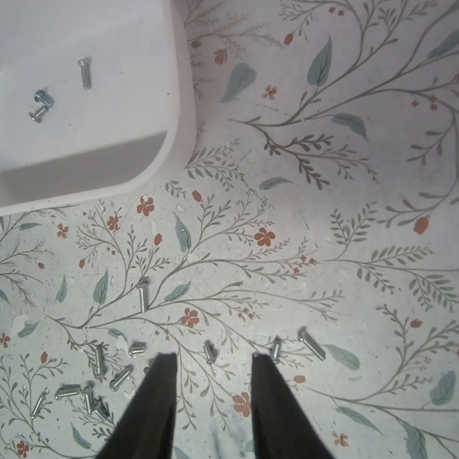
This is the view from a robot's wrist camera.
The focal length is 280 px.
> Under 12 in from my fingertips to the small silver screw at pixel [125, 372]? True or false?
True
